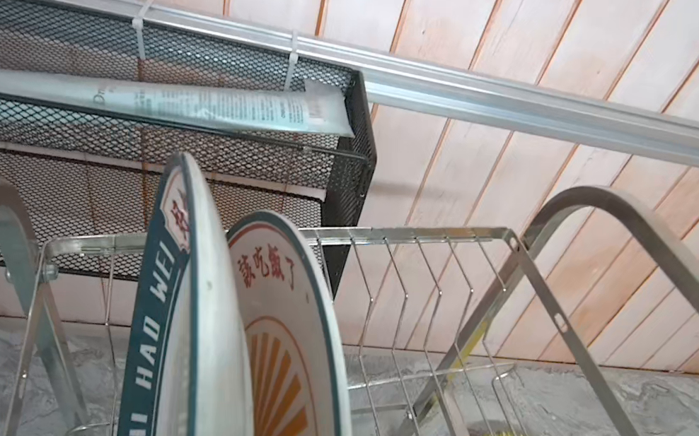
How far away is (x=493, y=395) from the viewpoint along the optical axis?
2.096 feet

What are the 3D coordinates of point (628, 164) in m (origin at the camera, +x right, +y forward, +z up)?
(0.294, 0.501, 0.053)

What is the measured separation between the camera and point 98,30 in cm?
32.5

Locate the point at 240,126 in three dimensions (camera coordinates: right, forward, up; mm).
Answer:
(-71, 307, 56)

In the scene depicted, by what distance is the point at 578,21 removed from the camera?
39.8 cm

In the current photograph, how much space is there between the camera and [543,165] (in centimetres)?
49.5

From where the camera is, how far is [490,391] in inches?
25.23

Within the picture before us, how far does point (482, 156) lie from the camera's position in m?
0.481

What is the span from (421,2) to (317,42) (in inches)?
3.60

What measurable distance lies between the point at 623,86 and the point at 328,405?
450 mm

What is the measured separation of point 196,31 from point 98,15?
0.064 meters

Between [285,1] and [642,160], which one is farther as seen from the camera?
[642,160]

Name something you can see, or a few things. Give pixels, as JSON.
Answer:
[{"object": "sunburst plate", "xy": [298, 356]}, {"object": "long packet", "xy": [121, 102]}]

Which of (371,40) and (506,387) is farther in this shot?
(506,387)

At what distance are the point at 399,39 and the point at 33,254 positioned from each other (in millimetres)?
300

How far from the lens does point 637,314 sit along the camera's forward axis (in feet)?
2.218

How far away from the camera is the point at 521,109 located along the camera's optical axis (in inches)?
16.09

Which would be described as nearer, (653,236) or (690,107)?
(653,236)
